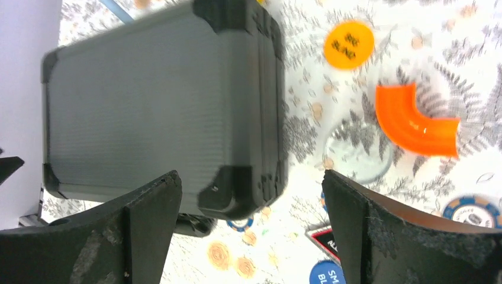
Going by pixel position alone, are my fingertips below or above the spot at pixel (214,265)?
Above.

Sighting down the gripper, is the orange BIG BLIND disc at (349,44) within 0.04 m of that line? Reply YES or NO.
NO.

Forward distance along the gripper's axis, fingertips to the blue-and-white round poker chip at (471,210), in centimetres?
Around 1.4 cm.

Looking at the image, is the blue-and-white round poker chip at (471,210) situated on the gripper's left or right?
Right.

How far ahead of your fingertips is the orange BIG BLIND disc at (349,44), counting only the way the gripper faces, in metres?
Around 0.164 m.

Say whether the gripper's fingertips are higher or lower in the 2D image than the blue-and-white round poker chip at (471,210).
Higher.

